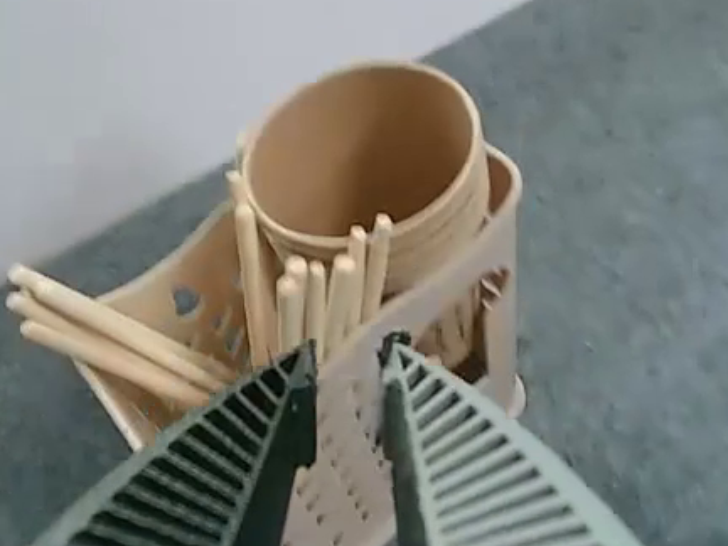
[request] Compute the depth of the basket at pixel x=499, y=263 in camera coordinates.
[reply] ~26.5 cm
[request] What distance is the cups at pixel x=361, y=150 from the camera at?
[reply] ~27.5 cm
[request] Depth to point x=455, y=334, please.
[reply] ~28.4 cm
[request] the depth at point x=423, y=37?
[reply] ~53.4 cm
